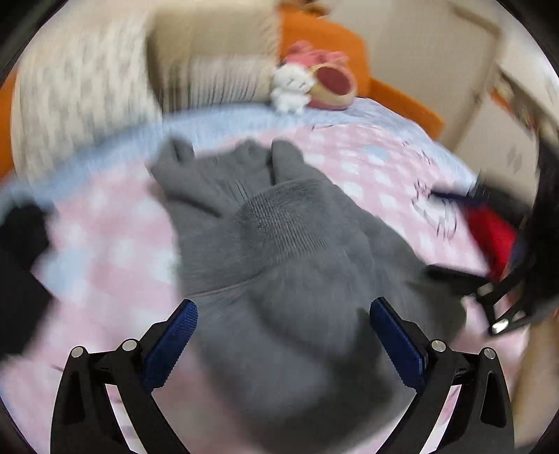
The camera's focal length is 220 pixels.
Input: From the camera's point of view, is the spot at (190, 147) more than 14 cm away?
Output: Yes
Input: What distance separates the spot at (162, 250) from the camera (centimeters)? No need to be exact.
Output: 21 cm or so.
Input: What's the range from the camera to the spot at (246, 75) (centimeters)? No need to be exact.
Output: About 46 cm from the camera.
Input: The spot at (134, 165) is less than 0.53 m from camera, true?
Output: Yes
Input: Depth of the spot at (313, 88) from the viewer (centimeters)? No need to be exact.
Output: Somewhere near 58 cm.
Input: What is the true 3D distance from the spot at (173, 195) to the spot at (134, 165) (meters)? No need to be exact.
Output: Best guess: 0.16 m.
